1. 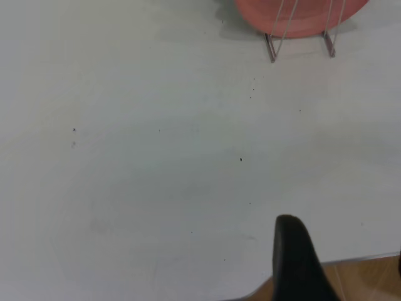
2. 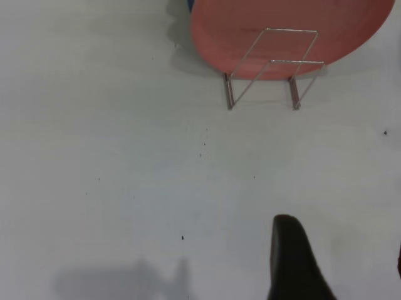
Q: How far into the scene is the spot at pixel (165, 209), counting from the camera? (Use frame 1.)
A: 40.7 cm.
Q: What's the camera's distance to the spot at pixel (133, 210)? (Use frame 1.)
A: 40.8 cm.
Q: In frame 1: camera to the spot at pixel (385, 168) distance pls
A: 42.7 cm.
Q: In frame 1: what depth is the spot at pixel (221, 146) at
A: 44.5 cm.
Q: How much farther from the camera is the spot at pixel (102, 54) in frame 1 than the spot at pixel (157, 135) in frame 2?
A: 12.6 cm.
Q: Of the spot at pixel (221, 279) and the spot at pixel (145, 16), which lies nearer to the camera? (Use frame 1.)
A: The spot at pixel (221, 279).
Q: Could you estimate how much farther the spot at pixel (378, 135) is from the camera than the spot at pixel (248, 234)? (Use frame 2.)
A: 6.5 cm.
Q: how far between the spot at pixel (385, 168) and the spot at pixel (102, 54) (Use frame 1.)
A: 38.4 cm.
